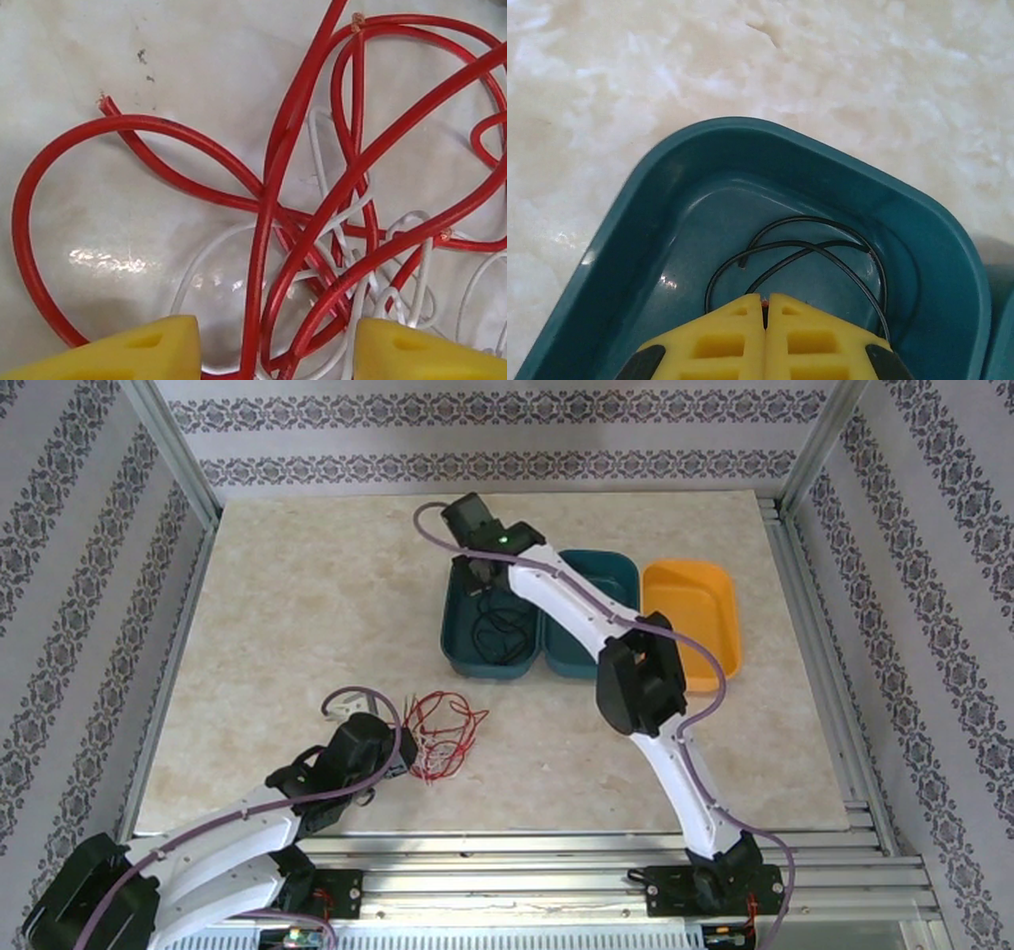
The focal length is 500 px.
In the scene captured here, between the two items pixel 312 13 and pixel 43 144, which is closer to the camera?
pixel 43 144

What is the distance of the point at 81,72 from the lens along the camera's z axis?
11.8 centimetres

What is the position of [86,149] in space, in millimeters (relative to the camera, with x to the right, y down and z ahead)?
(-38, -9, 117)

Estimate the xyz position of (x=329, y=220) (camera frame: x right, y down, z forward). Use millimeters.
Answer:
(18, 7, 119)

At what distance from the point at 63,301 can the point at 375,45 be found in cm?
11.8

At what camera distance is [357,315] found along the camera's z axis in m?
0.125

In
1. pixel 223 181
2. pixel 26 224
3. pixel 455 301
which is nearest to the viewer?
pixel 26 224

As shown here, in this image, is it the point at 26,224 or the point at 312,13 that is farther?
the point at 312,13

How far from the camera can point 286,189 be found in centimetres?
13.9

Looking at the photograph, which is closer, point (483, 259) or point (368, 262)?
point (368, 262)

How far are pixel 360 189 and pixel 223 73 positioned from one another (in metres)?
0.048

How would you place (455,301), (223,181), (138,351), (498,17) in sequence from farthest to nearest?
1. (498,17)
2. (455,301)
3. (223,181)
4. (138,351)

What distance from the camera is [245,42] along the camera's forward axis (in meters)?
0.138

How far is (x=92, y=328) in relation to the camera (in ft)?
0.374

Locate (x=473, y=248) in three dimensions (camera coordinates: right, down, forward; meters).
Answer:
(0.072, 0.019, 0.163)

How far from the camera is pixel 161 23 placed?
128mm

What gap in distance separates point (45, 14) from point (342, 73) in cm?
8.1

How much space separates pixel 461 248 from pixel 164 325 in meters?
0.111

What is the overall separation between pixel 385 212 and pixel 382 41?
56 millimetres

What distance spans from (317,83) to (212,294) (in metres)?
0.068

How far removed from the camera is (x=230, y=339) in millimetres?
128

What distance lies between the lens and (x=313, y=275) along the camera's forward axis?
0.439 ft

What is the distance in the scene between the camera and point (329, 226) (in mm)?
127
